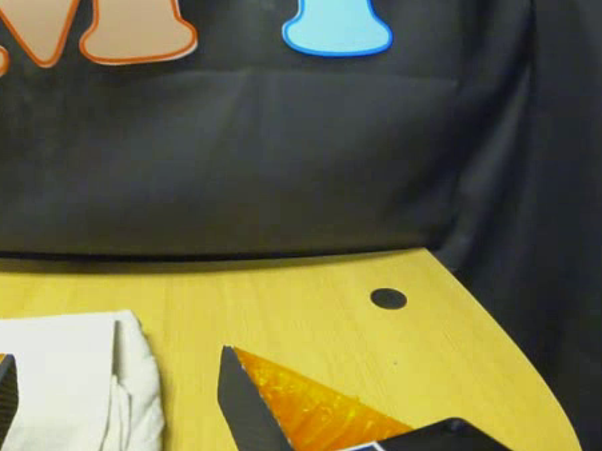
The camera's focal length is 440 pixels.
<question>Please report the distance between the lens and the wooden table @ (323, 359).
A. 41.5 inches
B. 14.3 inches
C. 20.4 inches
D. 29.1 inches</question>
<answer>C</answer>
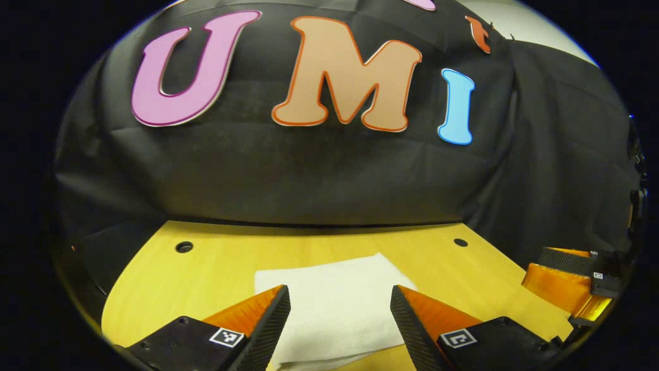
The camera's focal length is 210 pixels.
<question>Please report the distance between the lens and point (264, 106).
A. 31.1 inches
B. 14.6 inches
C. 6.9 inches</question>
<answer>B</answer>
